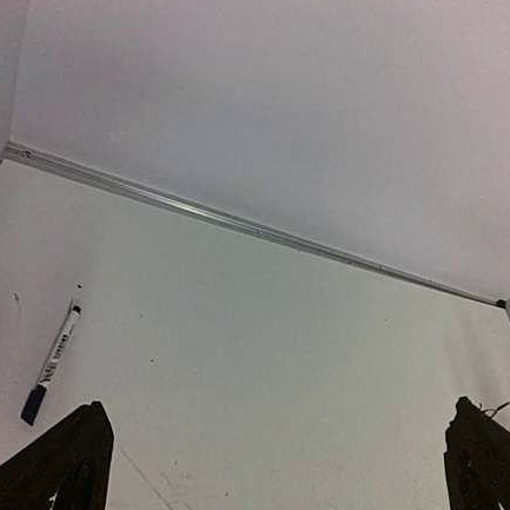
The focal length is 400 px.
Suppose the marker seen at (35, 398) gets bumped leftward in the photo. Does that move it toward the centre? No.
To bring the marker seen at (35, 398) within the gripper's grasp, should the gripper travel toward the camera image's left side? Yes.
